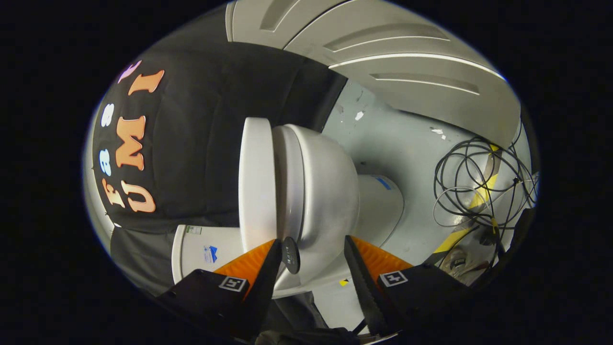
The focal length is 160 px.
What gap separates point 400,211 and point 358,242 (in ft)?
1.296

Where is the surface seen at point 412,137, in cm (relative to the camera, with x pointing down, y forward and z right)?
(-16.6, 44.6, 35.3)

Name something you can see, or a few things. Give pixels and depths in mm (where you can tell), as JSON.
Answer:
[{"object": "black booth cloth", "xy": [201, 143], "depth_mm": 780}, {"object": "small black round disc", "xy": [290, 254]}, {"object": "tank", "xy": [198, 249], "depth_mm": 394}, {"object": "rounded bowl", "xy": [328, 191]}, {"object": "seat", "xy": [289, 182], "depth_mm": 171}, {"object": "yellow tape strip", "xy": [459, 235]}]

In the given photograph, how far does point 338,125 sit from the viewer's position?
0.847 m

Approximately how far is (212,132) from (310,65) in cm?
78.6

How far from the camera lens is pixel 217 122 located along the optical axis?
2.486 feet

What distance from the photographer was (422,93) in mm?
216

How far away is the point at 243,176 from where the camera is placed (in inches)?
5.90

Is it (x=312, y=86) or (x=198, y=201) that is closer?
(x=312, y=86)

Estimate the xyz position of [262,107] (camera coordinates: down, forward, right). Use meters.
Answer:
(-0.502, 0.831, -0.298)

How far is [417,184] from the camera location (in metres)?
0.423

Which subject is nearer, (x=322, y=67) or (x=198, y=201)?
(x=322, y=67)

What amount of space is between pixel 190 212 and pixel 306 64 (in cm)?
156.7

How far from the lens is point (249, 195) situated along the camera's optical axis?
0.476 feet

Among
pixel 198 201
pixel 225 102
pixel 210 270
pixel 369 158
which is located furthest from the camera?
pixel 198 201

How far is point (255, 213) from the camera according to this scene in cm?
14.3

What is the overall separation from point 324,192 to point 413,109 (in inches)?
16.49

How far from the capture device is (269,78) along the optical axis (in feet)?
2.393
